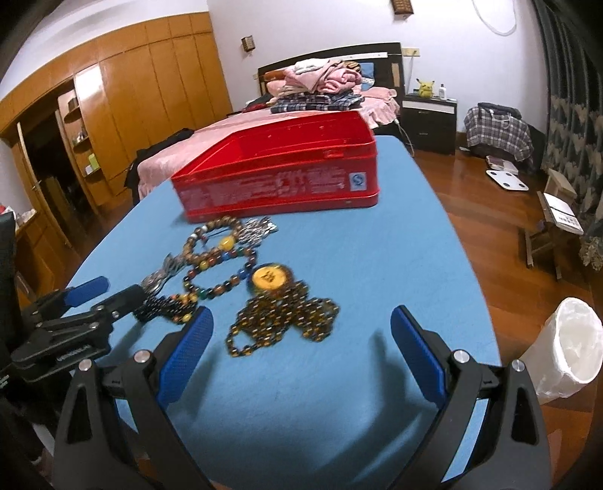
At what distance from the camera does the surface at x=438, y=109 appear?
~1394 millimeters
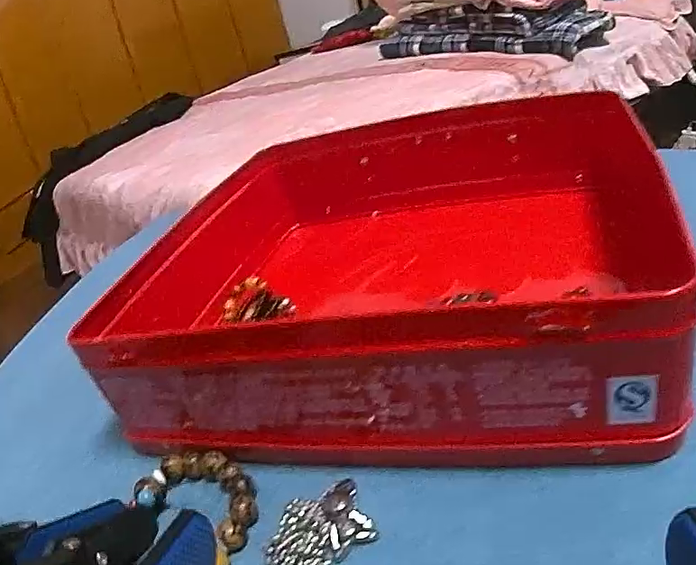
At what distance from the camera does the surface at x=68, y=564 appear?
~144 millimeters
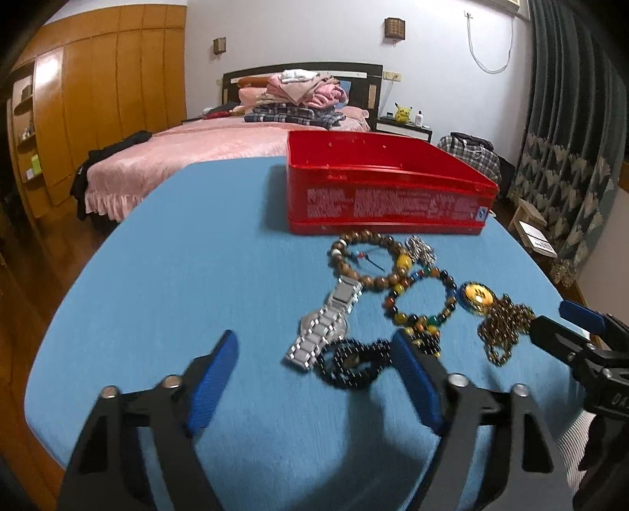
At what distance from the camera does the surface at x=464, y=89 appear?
~1460 millimeters
